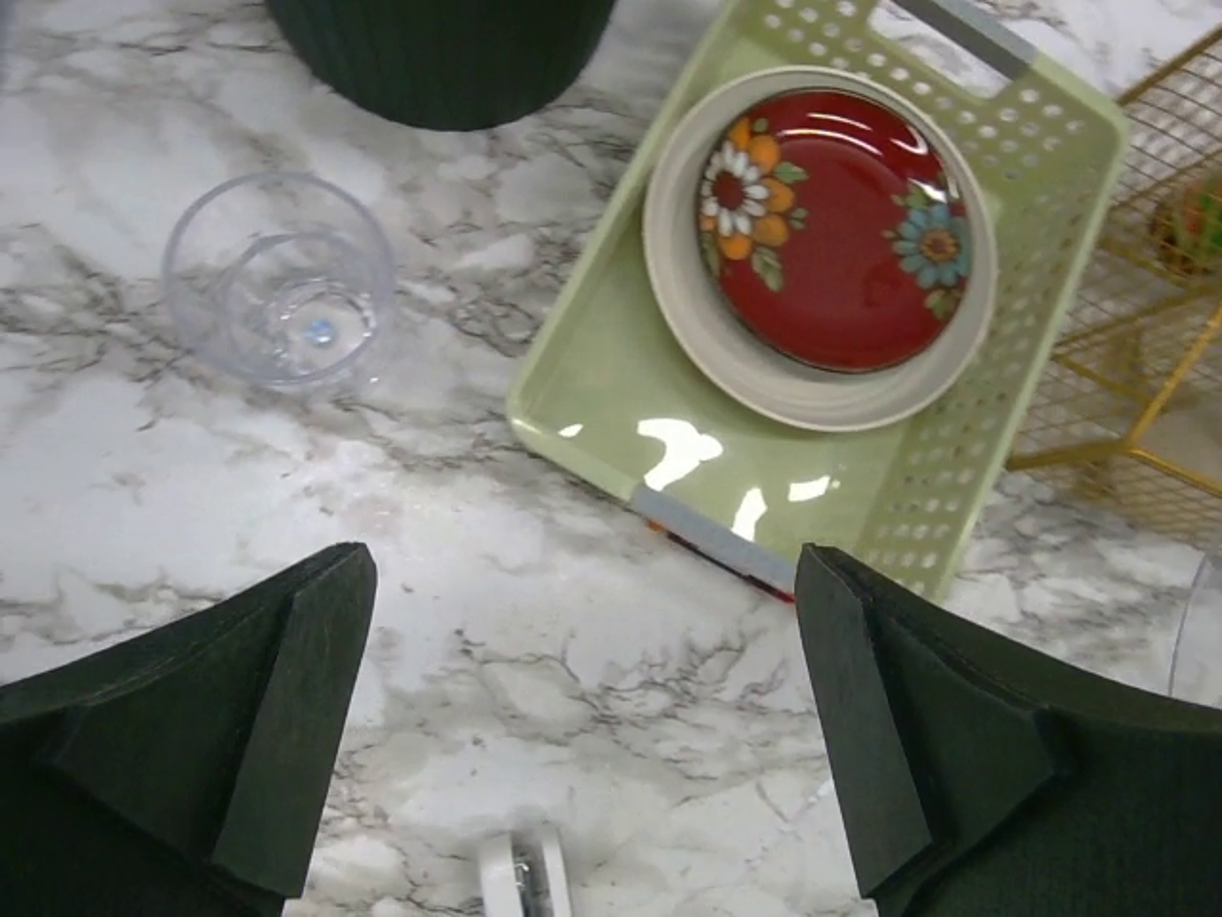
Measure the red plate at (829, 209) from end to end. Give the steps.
Physical size ≈ 15.7 cm
Edge pixels: (762, 102), (906, 358)
Apparent size = √((906 - 762)² + (358 - 102)²) = 294 px
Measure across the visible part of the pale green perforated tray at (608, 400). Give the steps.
Physical size ≈ 21.2 cm
Edge pixels: (625, 174), (1035, 379)
Apparent size = √((1035 - 625)² + (379 - 174)²) = 458 px
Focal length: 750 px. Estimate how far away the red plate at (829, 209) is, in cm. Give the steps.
Depth = focal length × physical size / apparent size = 750 × 15.7 / 294 = 40.1 cm
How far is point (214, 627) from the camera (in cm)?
9.7
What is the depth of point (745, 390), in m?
0.383
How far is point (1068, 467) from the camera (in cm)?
44.2
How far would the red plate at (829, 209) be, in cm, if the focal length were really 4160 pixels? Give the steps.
Depth = focal length × physical size / apparent size = 4160 × 15.7 / 294 = 222.1 cm
